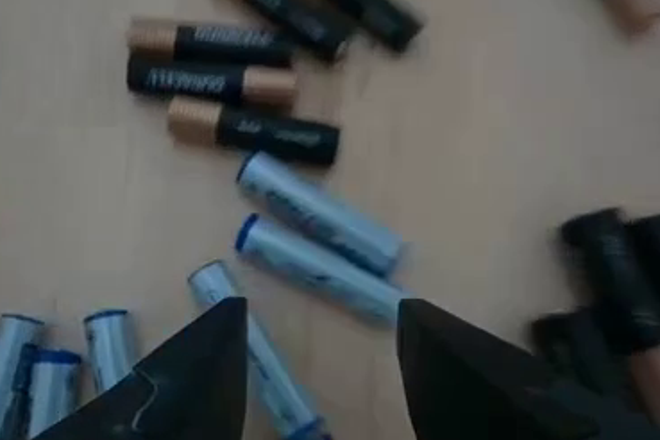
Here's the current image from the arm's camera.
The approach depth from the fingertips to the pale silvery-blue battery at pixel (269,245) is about 29 mm.
